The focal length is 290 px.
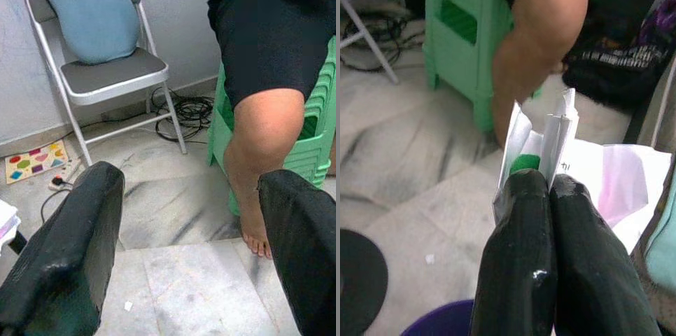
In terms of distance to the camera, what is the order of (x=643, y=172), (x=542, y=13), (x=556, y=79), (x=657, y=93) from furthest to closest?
(x=556, y=79) > (x=657, y=93) > (x=542, y=13) > (x=643, y=172)

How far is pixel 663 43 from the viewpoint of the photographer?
3.293ft

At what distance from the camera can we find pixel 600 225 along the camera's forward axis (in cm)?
6.6

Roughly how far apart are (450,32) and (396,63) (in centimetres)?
37.3

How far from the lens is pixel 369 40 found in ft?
3.072

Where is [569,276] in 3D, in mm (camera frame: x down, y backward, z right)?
(23, -58, 13)

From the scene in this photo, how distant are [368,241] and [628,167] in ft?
2.501

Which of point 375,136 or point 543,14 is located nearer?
point 543,14

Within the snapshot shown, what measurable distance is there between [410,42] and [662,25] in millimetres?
1022

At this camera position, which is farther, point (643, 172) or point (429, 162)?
point (429, 162)

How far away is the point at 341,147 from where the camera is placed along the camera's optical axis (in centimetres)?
88.1

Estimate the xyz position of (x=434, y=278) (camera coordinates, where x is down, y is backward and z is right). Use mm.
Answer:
(277, -723, -185)

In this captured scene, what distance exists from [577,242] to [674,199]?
473 mm

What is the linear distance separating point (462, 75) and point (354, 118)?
14.87 inches

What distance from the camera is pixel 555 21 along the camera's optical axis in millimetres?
455

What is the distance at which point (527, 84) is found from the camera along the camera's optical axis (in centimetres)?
61.0

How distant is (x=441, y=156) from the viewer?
0.907 metres

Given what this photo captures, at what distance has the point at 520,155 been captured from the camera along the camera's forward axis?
0.422 ft

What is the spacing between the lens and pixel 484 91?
861mm

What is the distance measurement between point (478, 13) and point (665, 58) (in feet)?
2.216

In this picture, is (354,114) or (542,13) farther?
(354,114)

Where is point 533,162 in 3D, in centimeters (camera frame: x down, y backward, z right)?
(-0.3, -12.7, 1.2)

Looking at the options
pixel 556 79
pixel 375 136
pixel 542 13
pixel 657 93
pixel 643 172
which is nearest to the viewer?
pixel 643 172
